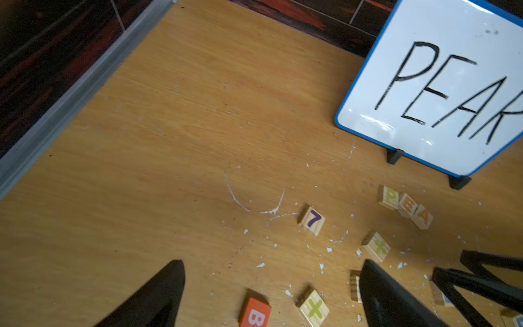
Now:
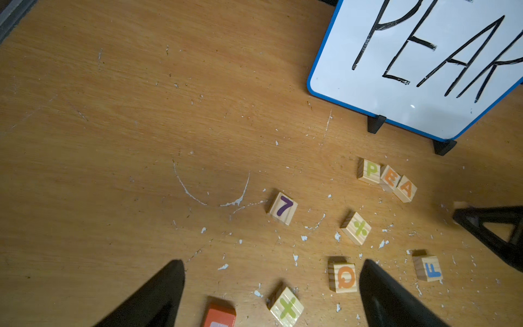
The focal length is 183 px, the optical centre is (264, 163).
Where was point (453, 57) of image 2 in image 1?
[464, 106]
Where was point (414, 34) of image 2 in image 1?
[429, 86]
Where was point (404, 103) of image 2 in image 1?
[421, 140]
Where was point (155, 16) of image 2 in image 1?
[216, 59]
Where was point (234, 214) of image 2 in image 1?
[271, 221]
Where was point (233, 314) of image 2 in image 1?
[269, 306]
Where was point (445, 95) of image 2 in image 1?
[458, 136]
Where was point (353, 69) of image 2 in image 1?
[375, 109]
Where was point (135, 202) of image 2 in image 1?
[195, 202]
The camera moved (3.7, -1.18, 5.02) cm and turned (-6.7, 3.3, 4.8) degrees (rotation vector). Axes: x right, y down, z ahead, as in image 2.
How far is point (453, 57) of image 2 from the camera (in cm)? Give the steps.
In image 1: (464, 106)
Lens distortion: small, but non-square pixels can throw off triangulation
Estimated depth ~ 25.9 cm
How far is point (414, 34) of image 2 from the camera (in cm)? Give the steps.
In image 1: (429, 86)
Lens distortion: small, but non-square pixels can throw off triangulation
Estimated depth ~ 24.5 cm
